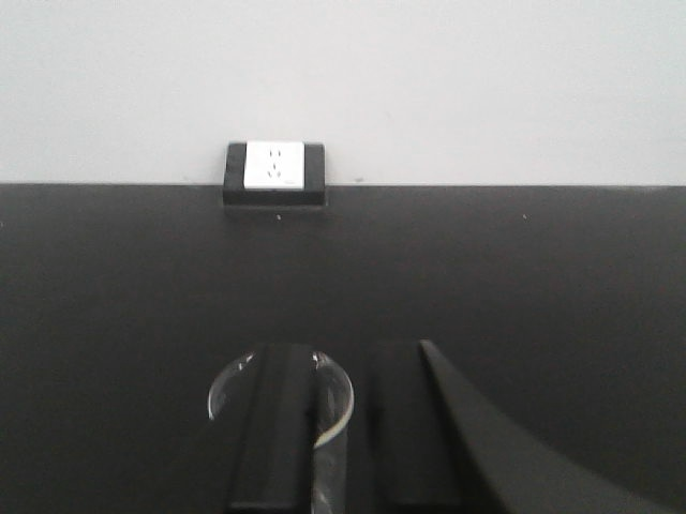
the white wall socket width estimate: 8.6 cm.
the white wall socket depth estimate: 78.0 cm.
